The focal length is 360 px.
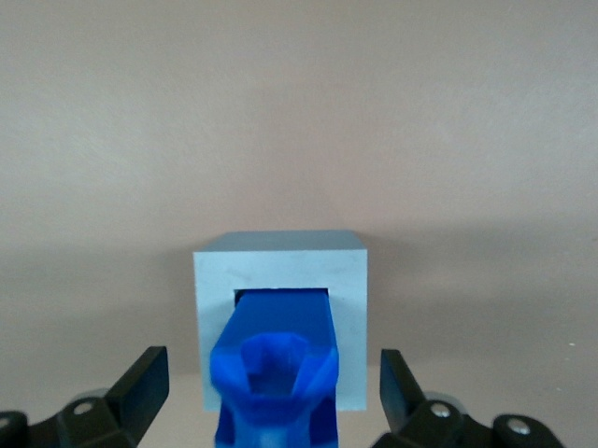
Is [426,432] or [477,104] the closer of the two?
[426,432]

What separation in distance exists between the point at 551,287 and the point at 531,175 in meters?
0.087

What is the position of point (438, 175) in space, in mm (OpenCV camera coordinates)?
(99, -36, 262)

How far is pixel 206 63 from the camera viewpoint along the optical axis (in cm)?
25.4

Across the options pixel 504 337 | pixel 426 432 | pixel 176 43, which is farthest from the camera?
pixel 504 337

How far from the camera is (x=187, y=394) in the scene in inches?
10.95

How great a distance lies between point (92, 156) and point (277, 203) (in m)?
0.138

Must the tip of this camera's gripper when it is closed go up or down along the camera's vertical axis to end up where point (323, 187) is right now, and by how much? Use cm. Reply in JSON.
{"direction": "up", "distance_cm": 8.1}

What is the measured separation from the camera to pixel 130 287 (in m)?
0.270

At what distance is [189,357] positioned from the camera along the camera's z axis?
0.275m

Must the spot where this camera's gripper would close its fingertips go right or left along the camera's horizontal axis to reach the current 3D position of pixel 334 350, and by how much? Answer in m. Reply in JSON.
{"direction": "right", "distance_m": 0.022}

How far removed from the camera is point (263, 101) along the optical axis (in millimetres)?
257

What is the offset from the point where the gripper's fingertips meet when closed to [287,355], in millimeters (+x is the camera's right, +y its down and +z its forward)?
(3, -1, -11)

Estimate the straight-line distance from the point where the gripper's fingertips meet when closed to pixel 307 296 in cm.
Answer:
3.8

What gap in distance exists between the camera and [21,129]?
0.847 ft

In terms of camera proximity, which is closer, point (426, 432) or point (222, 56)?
point (426, 432)

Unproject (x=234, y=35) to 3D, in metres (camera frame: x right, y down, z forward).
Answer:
(-0.049, -0.133, 0.252)

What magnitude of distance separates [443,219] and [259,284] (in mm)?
152

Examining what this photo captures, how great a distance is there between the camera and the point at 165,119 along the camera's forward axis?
25.8 cm

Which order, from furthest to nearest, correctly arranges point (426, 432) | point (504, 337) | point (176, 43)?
1. point (504, 337)
2. point (176, 43)
3. point (426, 432)

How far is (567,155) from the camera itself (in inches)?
10.26

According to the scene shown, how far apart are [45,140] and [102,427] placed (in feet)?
0.813

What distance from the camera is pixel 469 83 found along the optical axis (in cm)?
25.6

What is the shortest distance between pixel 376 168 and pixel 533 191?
118mm

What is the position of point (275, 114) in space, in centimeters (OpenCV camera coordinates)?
(-2.0, -7.9, 25.8)

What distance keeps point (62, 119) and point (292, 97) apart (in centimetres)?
16.8
